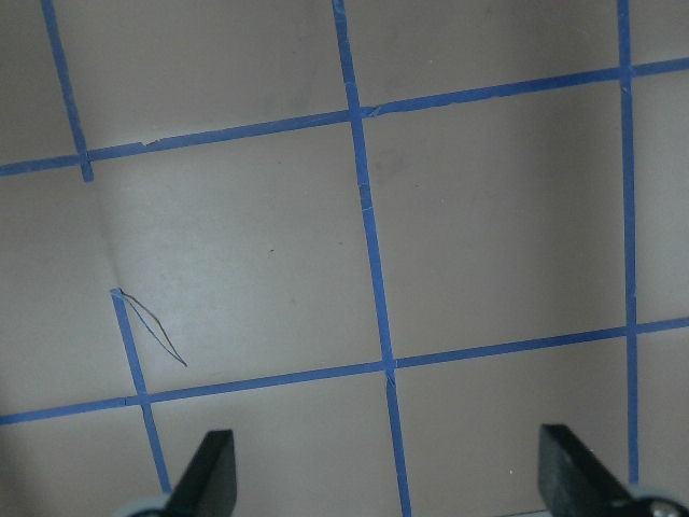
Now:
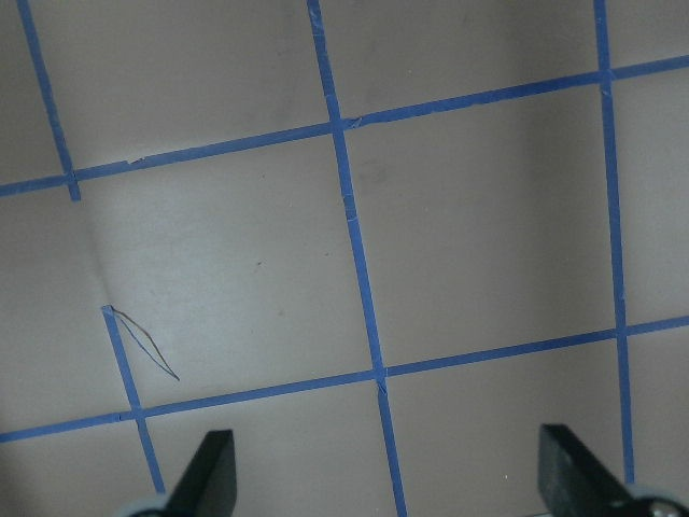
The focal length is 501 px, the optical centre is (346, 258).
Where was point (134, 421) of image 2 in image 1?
[139, 406]
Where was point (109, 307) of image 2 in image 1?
[118, 290]
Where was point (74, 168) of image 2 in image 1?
[88, 148]
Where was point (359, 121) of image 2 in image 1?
[377, 109]
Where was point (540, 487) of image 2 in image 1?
on the gripper
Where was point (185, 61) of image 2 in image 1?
[205, 43]
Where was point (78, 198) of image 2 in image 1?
[90, 179]
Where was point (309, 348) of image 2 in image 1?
[319, 337]
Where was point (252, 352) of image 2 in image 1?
[261, 340]
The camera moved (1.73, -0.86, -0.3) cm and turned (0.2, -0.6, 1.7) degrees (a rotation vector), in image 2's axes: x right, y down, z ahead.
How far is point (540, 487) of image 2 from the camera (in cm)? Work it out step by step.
Same point in image 1: it moves with the camera, so can't triangulate
Estimated depth ≈ 14.5 cm
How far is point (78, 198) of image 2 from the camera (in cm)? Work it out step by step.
Same point in image 1: (90, 179)
Lens distortion: small
Without the rotation = (90, 179) rotated by (-0.2, 0.6, -1.7) degrees = (95, 189)
Parallax in x = 95 − 78 = 17 px
Pixels from centre = 95 − 346 = -251 px
Depth = (focal length × move right − pixels from centre × move ahead) ÷ parallax = (501 × 1.73 − (-251) × (-0.3)) ÷ 17 = (866.73 − 75.3) ÷ 17 = 791.43 ÷ 17 = 46.6 cm
